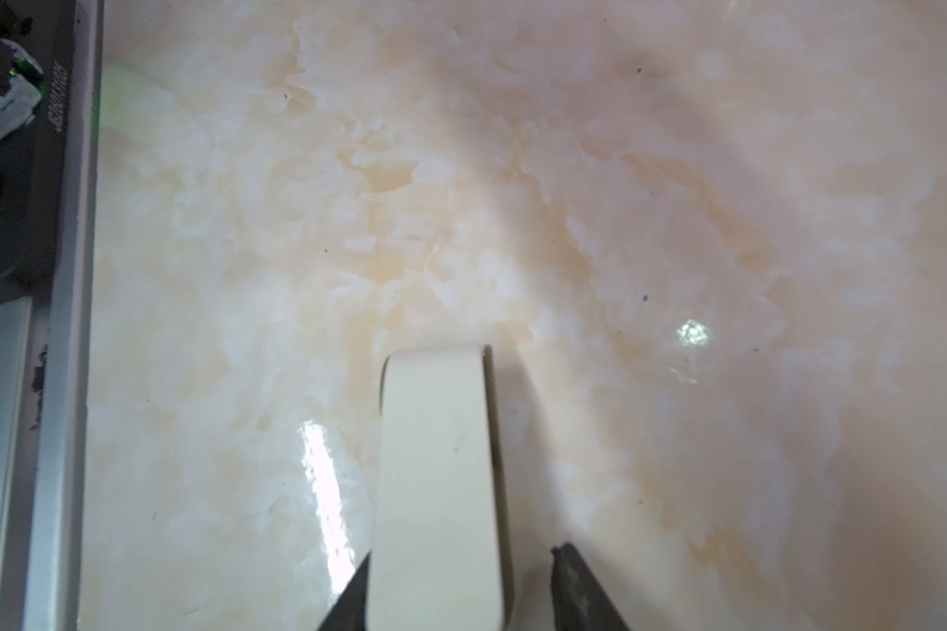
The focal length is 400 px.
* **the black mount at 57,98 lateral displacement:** Left: 185 millimeters
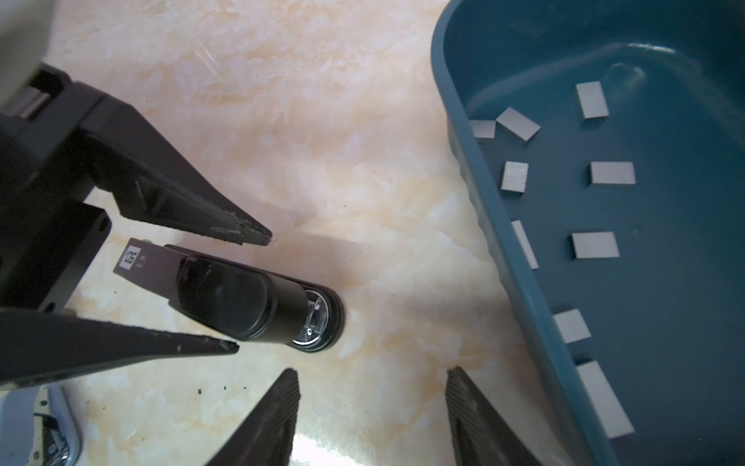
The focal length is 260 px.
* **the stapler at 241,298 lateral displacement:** Left: 52 millimeters
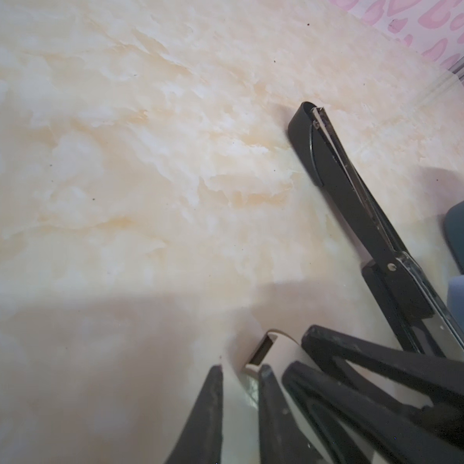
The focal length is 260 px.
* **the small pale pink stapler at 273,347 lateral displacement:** Right: 18 millimeters
